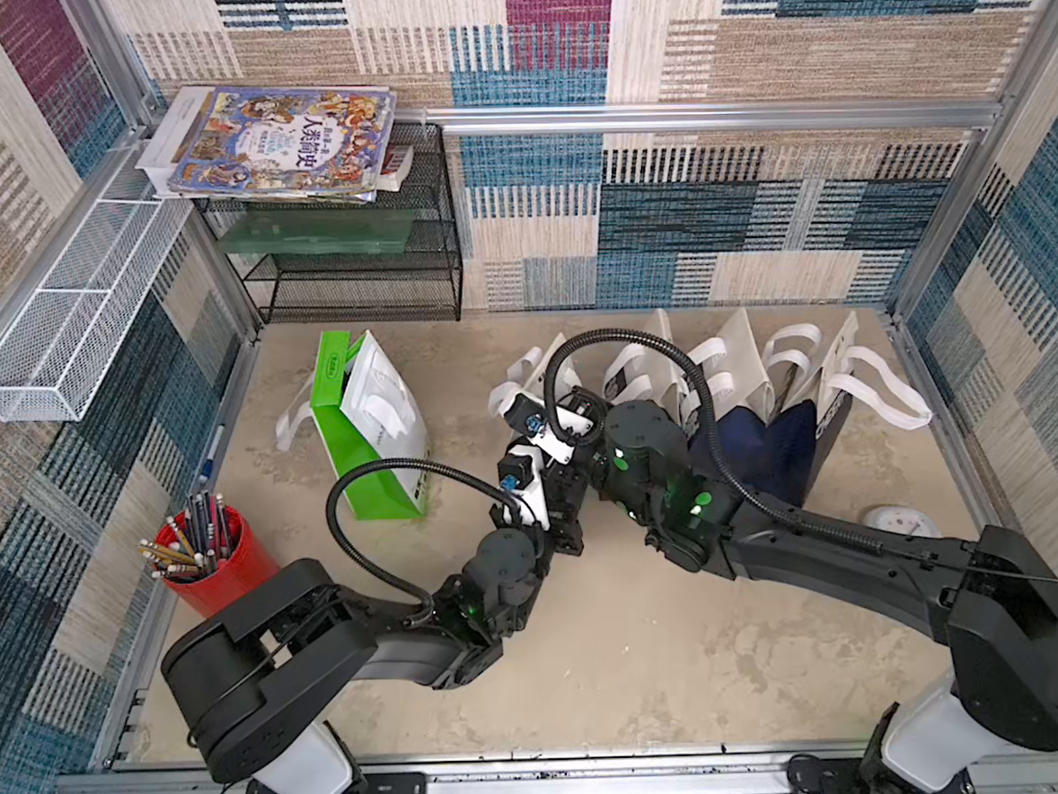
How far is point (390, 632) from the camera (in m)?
0.539
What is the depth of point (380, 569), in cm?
69.3
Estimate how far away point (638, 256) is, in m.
1.189
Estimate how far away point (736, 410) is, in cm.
83.5
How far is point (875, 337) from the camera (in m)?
1.213
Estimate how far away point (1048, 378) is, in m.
0.918
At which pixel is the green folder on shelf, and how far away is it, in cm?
(290, 231), 100.0 cm
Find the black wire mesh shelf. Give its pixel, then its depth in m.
(398, 253), 0.963 m
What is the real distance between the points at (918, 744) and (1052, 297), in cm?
62.9
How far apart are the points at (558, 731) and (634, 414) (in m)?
0.431
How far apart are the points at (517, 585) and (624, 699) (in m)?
0.290
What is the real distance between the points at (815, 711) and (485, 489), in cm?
50.2
